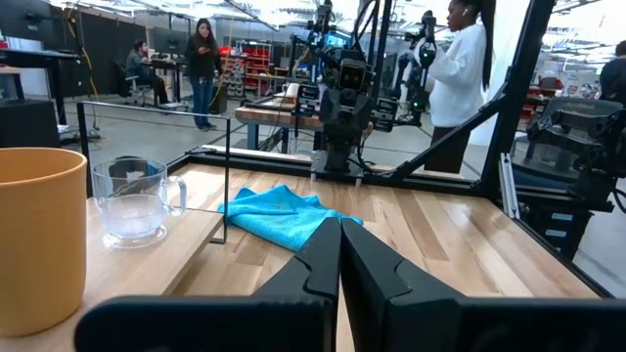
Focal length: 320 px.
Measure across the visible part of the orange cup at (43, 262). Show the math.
True size ~ 13.8 cm
Endpoints: (43, 148), (43, 330)
Size in the image = 330 - 148 = 182 px
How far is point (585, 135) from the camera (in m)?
0.756
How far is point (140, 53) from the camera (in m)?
4.444
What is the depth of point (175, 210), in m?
0.441
